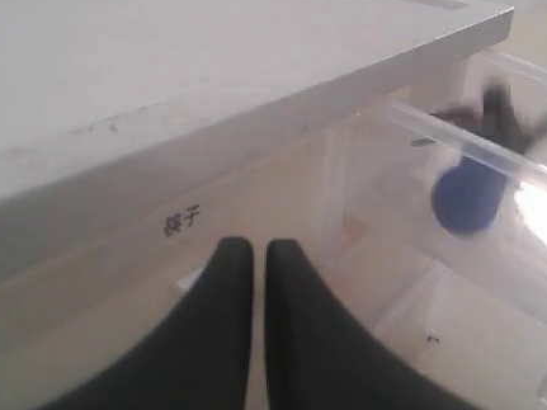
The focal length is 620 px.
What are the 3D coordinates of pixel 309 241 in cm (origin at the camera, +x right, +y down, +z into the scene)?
(1.2, 1.2, 21.5)

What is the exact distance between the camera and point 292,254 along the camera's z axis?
109 mm

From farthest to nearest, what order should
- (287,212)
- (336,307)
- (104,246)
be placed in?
(287,212), (104,246), (336,307)

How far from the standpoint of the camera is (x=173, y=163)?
5.29 inches

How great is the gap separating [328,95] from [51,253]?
8.9cm

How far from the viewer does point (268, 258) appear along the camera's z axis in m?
0.107

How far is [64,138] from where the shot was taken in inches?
5.00

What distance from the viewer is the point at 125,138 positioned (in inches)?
5.11

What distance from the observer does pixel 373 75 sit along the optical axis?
0.620ft

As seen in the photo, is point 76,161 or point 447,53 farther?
point 447,53

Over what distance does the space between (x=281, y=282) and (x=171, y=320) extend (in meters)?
0.020

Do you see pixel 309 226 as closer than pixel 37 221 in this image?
No

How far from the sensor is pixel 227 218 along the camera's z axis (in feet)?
0.574

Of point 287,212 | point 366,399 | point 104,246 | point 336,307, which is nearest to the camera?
point 366,399

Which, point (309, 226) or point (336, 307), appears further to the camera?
point (309, 226)

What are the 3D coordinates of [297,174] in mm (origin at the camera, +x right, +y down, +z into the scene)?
(8, -10, 196)

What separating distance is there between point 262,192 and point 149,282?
44 mm

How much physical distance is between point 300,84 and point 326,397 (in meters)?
0.111

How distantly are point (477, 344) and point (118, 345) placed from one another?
0.330 m

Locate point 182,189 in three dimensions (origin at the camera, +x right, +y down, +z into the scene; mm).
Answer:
(-20, -3, 139)

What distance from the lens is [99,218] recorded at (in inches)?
4.87

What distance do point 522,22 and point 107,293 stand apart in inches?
57.20

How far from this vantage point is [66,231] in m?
0.119
